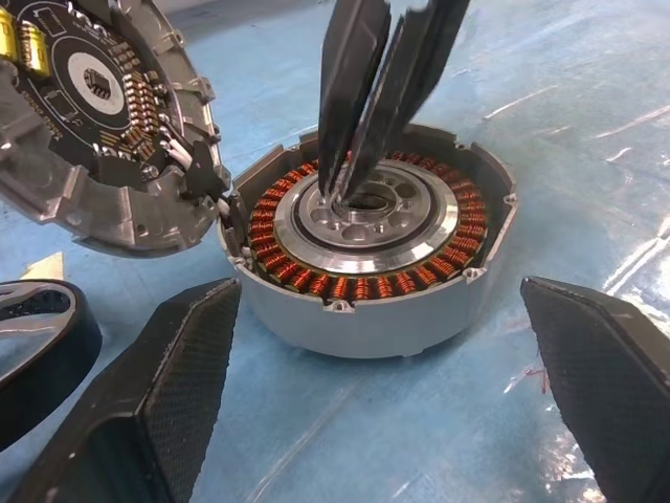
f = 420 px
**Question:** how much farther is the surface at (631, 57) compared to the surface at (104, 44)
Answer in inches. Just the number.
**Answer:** 7.2

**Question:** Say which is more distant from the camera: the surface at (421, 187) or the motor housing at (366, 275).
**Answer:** surface at (421, 187)

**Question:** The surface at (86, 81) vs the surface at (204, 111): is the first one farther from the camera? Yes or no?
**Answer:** No.

